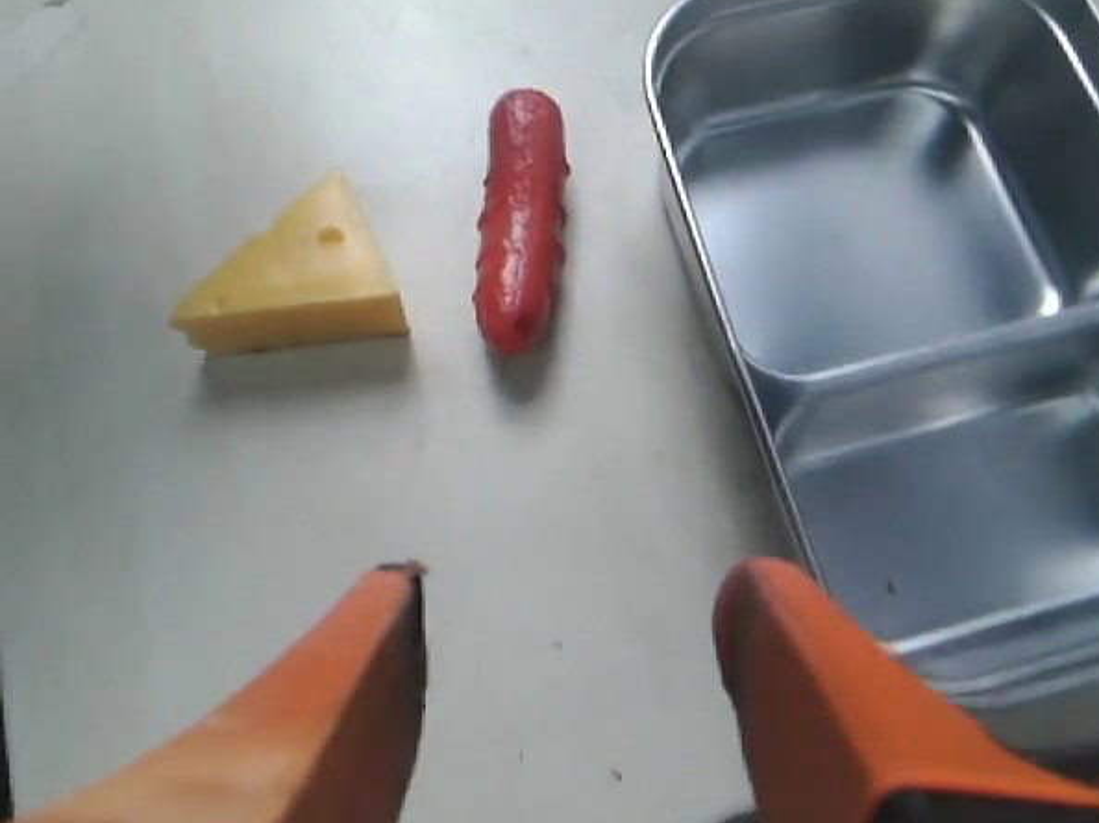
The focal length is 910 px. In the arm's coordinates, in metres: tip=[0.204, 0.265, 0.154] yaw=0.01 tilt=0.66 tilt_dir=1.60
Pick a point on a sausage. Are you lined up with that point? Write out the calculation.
Sausage: pixel (520, 219)
Where the gripper would land if it went straight down: (582, 654)
Gap right in the picture ≈ -0.022 m
Gap up in the picture ≈ 0.137 m
Picture right, in the arm's axes = (cos(yaw), sin(yaw)) = (cos(0.01), sin(0.01)) = (1.000, 0.010)
Picture up, in the arm's axes = (-sin(yaw), cos(yaw)) = (-0.010, 1.000)
Move = gap right × picture right + gap up × picture up = -0.022 × (1.000, 0.010) + 0.137 × (-0.010, 1.000) = (-0.023, 0.137) m
Goal = tip + move = (0.204, 0.265) + (-0.023, 0.137) = (0.181, 0.402) m
Length of the move = √((-0.023)² + 0.137²) = 0.139 m
Lined up (within 0.02 m)? 0.139 ≥ 0.02, so no
